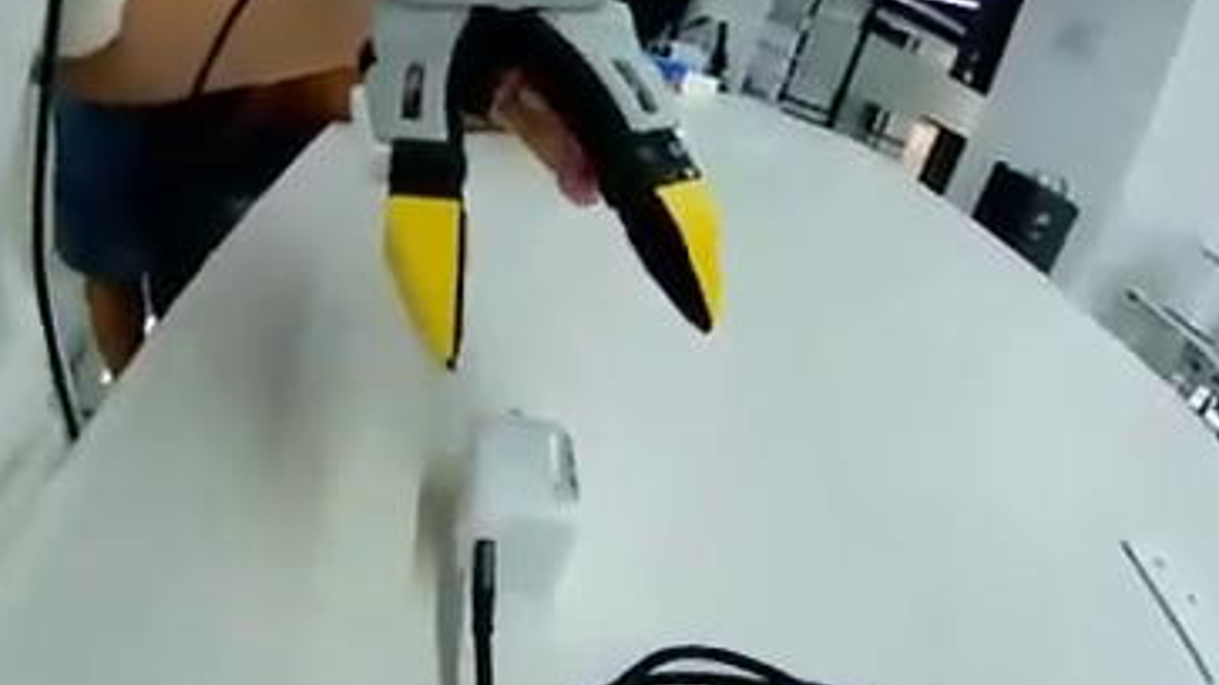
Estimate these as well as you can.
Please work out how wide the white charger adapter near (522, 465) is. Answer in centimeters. 3.3 centimeters.
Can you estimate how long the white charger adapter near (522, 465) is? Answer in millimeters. 59 millimeters.
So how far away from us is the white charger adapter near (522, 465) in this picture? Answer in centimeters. 22.1 centimeters.
